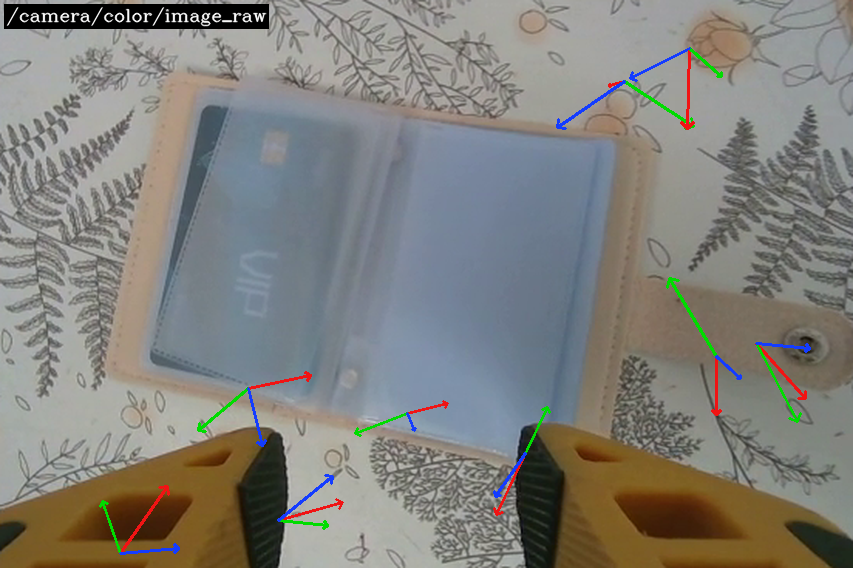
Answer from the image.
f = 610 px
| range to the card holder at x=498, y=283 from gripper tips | 9.7 cm |
